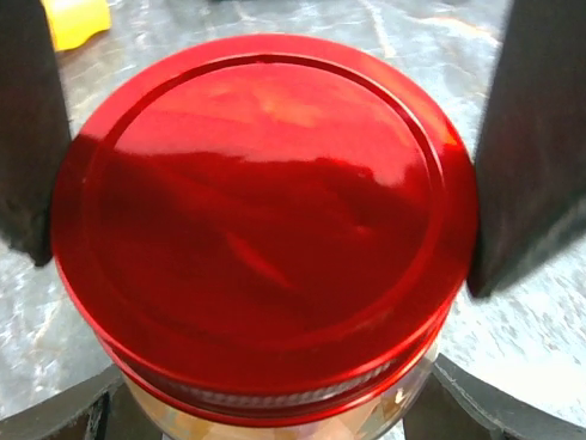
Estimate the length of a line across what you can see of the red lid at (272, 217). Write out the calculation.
True size ≈ 6.0 cm
Endpoints: (98, 333), (438, 109)
Size in pixels = sqrt((438 - 98)^2 + (333 - 109)^2) = 407 px
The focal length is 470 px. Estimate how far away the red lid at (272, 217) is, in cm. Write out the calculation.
Distance from the camera = focal length * true size / size in pixels = 470 * 6.0 / 407 = 6.9 cm
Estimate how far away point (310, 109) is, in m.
0.074
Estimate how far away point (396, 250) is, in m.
0.064
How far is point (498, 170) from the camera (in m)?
0.058
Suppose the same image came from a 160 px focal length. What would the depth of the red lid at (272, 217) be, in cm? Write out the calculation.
Distance from the camera = focal length * true size / size in pixels = 160 * 6.0 / 407 = 2.4 cm
